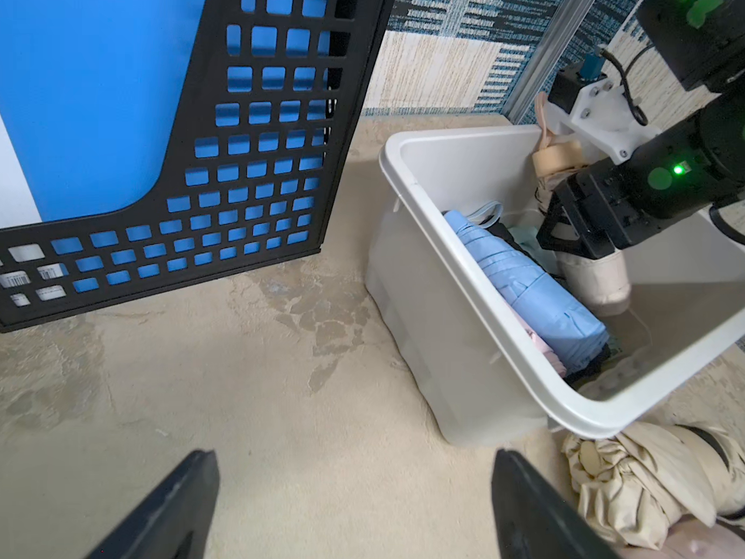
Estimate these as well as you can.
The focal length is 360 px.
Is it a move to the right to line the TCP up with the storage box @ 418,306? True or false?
true
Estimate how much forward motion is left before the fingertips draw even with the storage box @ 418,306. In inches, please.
6.5 in forward.
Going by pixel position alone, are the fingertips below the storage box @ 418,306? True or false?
True.
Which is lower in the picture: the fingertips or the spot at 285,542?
In the picture, the spot at 285,542 appears lower than the fingertips.
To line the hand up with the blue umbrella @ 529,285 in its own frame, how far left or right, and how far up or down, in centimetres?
The alignment correction needed for the blue umbrella @ 529,285 in the end effector's frame is 13.4 cm to the right and 5.5 cm down.
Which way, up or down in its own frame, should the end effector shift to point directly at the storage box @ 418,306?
For pointing at the storage box @ 418,306, the required vertical shift in the gripper's own frame is down.
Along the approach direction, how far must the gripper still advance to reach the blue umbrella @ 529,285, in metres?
0.184 m along the approach axis.
